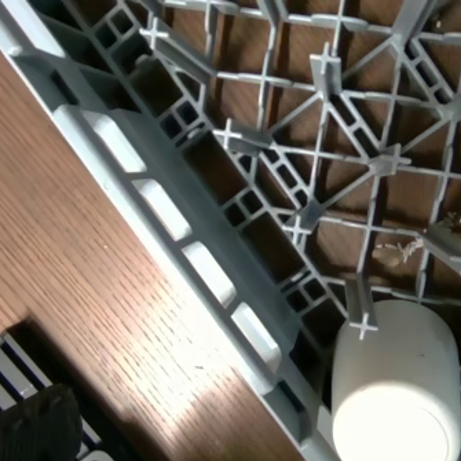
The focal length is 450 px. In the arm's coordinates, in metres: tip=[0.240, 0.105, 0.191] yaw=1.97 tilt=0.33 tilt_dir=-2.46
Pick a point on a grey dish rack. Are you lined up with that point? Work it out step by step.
Grey dish rack: pixel (83, 52)
Going straight down, the gripper lands at: (314, 259)
Gap right in the picture ≈ -0.136 m
Gap up in the picture ≈ 0.123 m
Picture right, in the arm's axes = (cos(yaw), sin(yaw)) = (cos(1.97), sin(1.97)) = (-0.389, 0.921)
Picture up, in the arm's axes = (-sin(yaw), cos(yaw)) = (-0.921, -0.389)
Move = gap right × picture right + gap up × picture up = -0.136 × (-0.389, 0.921) + 0.123 × (-0.921, -0.389) = (-0.060, -0.173) m
Target = tip + move = (0.240, 0.105) + (-0.060, -0.173) = (0.180, -0.068) m
Length of the move = √((-0.060)² + (-0.173)²) = 0.183 m
Lined up (within 0.02 m)? 0.183 ≥ 0.02, so no
